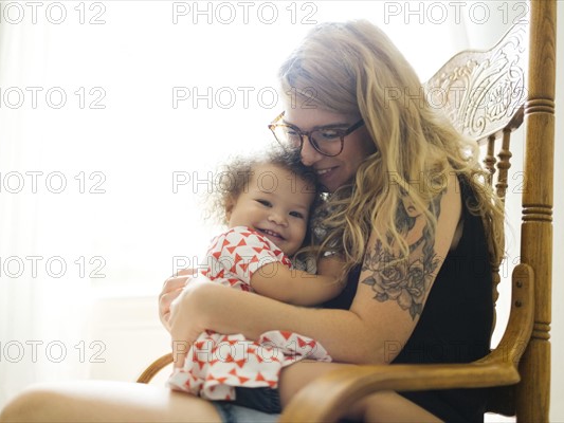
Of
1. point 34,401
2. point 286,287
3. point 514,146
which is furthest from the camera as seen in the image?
point 514,146

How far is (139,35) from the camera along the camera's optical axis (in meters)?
2.28

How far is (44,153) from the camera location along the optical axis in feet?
7.07

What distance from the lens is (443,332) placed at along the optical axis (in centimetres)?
111

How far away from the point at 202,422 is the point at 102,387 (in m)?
0.19

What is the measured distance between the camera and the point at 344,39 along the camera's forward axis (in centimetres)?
121

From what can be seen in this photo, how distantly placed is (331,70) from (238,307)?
509 mm

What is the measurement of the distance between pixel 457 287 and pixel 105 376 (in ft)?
5.20

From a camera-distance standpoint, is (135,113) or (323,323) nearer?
(323,323)

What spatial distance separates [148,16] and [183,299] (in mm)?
1558

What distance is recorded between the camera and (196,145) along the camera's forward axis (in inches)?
89.6

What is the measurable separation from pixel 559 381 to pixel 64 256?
1.70m

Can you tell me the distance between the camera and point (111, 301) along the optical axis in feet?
7.41

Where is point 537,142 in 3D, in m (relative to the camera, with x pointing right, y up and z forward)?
(0.47, 0.13, 1.11)

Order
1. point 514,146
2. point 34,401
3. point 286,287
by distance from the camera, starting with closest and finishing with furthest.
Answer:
point 34,401 → point 286,287 → point 514,146

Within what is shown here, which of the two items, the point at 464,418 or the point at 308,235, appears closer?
the point at 464,418

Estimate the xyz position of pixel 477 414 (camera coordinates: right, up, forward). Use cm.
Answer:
(36, -37, 111)

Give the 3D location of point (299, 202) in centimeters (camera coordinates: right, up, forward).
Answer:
(4, 2, 131)

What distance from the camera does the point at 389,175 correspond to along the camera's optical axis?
3.71 feet

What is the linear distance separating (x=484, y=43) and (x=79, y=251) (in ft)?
5.35

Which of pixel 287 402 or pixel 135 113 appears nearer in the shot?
pixel 287 402

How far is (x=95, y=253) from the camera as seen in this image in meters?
2.25

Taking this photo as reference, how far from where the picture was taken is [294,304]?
116 cm
